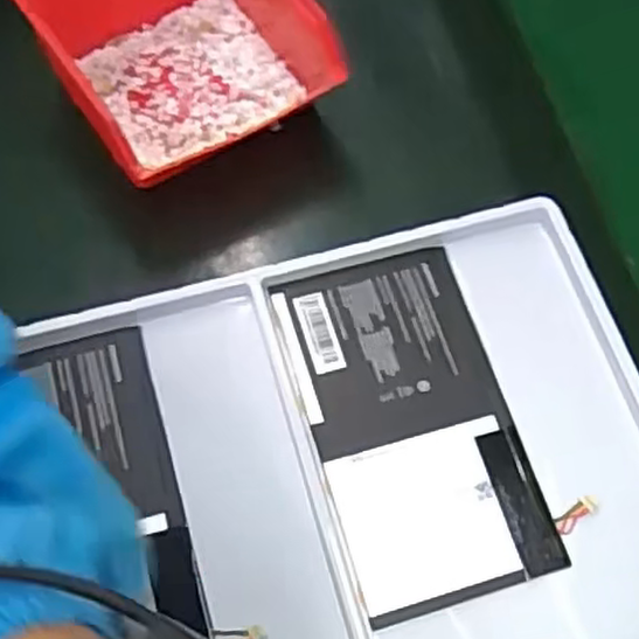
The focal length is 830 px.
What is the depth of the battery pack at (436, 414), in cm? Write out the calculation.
Opposite edges: (365, 261), (475, 598)
Actual size ≈ 16.5 cm
Size in the image = sqrt((475 - 365)^2 + (598 - 261)^2) = 354 px
Depth = focal length * actual size / size in the image = 830 * 16.5 / 354 = 38.7 cm
